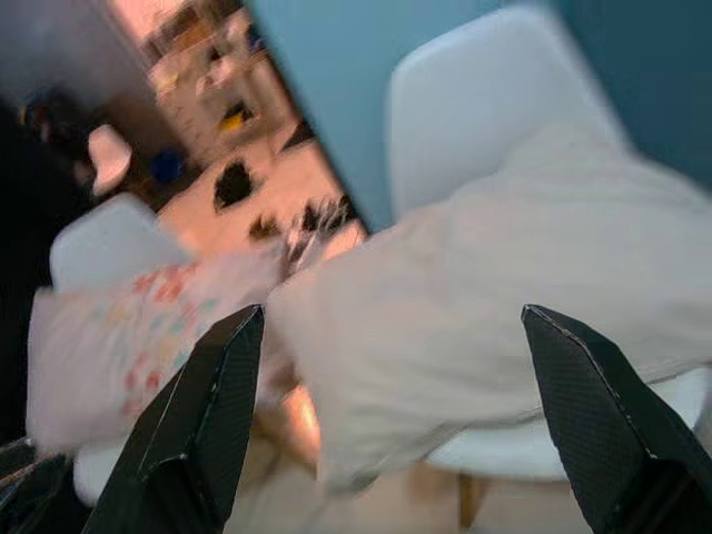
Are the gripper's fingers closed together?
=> No, they are apart.
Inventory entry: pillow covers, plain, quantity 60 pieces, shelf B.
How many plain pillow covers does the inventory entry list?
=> 60 pieces
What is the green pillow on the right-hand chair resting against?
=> The pillow there is white, not green; it rests against the chair's back.
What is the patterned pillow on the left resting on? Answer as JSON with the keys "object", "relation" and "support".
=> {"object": "patterned pillow", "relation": "on", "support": "white chair"}
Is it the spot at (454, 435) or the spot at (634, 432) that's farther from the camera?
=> spot at (454, 435)
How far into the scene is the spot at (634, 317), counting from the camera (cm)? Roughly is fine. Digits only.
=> 44
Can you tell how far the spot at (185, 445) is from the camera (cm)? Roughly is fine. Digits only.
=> 7
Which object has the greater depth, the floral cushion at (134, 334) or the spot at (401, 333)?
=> floral cushion at (134, 334)
